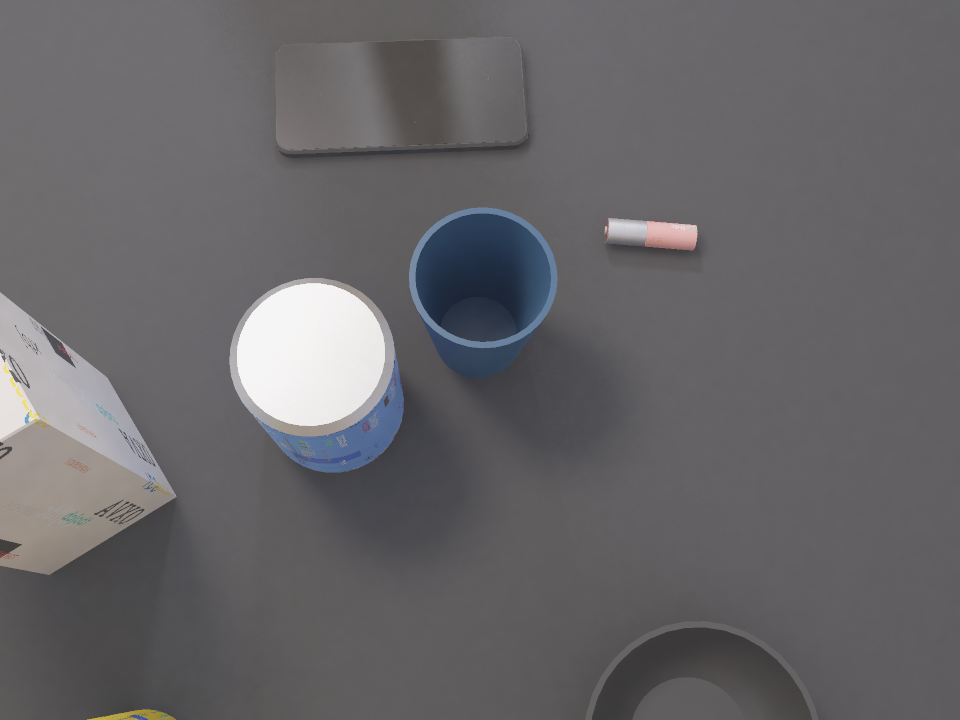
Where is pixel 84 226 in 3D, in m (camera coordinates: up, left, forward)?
(0.075, 0.223, 0.618)

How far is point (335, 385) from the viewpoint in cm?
48.6

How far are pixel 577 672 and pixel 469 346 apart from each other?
0.186 meters

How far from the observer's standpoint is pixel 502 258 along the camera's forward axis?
0.559m

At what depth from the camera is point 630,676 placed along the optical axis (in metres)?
0.549

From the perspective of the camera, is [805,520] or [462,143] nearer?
[805,520]

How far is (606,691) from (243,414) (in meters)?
0.238

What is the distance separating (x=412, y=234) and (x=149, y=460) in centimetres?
18.9

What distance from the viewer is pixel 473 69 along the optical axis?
2.102ft

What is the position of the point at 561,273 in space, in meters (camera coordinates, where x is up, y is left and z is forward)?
(0.049, -0.046, 0.618)

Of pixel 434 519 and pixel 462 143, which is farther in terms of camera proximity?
pixel 462 143

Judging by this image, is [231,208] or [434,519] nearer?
[434,519]

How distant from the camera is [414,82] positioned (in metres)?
0.637

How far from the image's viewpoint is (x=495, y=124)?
632 millimetres

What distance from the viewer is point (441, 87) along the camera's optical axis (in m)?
0.637

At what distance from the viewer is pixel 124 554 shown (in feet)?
1.877

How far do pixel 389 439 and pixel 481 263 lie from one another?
4.09 inches
